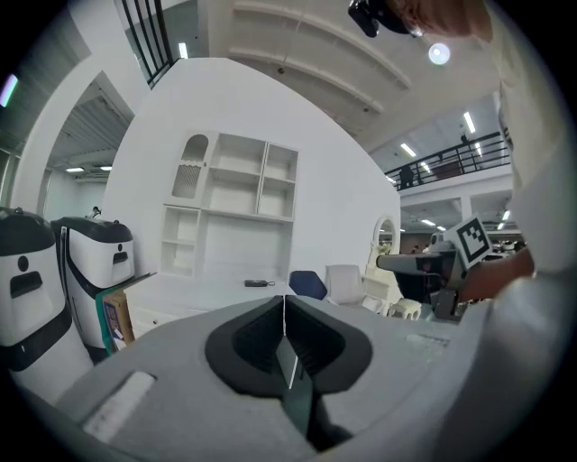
Say the depth of point (372, 196). Reply in plain English. That's 1.72 meters.
Who is nearer to the camera, point (308, 216) or point (380, 244)? Reply in plain English. point (308, 216)
Report the depth value at point (243, 185). Reply in plain English. It's 1.19 meters away.
Is point (371, 127) in excess of 3 meters from the lens? yes
Please verify whether the lens is less than 2 meters from point (272, 198). yes
Quick one: depth of point (292, 177)? Reply in plain English. 1.17 meters from the camera.
How far is point (272, 198) to point (292, 177)? Reply in plain English. Estimated: 0.27 meters.
